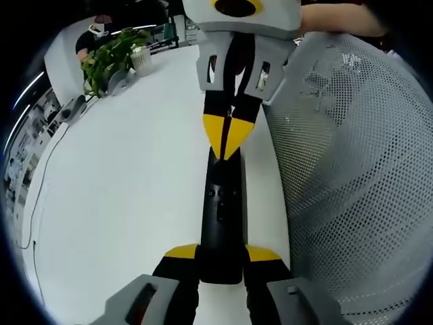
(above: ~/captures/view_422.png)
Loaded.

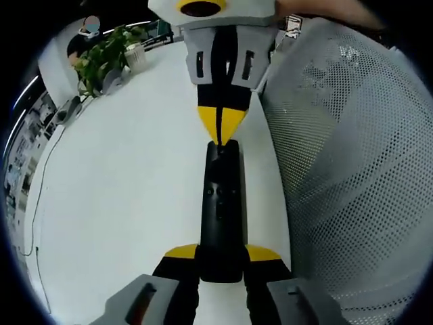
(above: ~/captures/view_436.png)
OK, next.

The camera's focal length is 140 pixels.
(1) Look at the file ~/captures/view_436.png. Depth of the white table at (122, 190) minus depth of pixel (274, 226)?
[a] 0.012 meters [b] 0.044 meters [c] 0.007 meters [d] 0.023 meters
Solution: d
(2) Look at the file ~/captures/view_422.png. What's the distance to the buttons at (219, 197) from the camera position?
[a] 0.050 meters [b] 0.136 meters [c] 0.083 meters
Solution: b
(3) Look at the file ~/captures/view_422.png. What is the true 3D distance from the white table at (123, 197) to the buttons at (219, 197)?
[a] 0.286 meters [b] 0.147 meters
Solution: b
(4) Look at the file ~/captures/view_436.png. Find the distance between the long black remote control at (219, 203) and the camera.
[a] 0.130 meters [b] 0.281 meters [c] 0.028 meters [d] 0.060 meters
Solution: a
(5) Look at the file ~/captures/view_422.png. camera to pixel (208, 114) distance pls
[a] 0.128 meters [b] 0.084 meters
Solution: a
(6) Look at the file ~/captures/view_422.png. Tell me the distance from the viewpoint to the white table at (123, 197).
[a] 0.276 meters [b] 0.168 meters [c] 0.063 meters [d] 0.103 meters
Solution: b
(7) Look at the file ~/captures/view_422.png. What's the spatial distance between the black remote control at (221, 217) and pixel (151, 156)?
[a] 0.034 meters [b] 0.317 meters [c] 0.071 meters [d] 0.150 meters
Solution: d
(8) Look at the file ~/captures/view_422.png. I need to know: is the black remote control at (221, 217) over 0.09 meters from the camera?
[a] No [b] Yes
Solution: b
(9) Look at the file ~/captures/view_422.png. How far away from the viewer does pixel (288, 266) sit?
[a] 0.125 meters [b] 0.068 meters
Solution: a
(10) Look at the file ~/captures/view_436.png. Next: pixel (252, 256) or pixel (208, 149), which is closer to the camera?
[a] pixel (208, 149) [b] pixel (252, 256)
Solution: b
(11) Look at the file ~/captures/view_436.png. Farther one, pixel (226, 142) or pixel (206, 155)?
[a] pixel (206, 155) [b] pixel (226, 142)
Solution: a
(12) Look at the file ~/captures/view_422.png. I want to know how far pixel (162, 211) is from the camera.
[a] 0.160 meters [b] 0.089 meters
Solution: a
